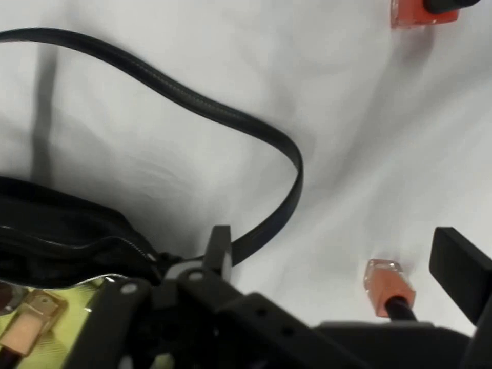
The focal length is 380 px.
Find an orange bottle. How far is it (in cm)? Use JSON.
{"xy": [389, 288], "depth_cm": 29.3}
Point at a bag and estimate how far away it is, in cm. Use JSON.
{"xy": [50, 215], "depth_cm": 23.5}
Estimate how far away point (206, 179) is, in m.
0.30
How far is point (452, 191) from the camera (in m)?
0.30
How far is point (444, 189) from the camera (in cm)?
30.1
